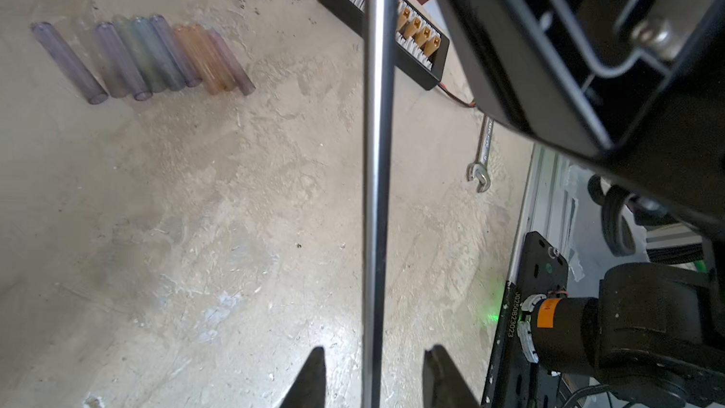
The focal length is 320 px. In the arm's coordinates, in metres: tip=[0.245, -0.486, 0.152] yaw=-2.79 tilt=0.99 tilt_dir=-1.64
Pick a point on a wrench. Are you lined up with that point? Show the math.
Wrench: pixel (477, 173)
Going straight down, the gripper lands at: (264, 347)
Offset right in the picture ≈ 0.208 m
Offset up in the picture ≈ 0.158 m
Picture right, in the arm's axes = (cos(yaw), sin(yaw)) = (cos(-2.79), sin(-2.79)) = (-0.939, -0.344)
Picture up, in the arm's axes = (-sin(yaw), cos(yaw)) = (0.344, -0.939)
Move = offset right × picture right + offset up × picture up = 0.208 × (-0.939, -0.344) + 0.158 × (0.344, -0.939) = (-0.141, -0.220) m
New position = tip + move = (0.245, -0.486) + (-0.141, -0.220) = (0.104, -0.706) m
Length of the move = √((-0.141)² + (-0.220)²) = 0.261 m
Lined up (within 0.02 m)? 0.261 ≥ 0.02, so no
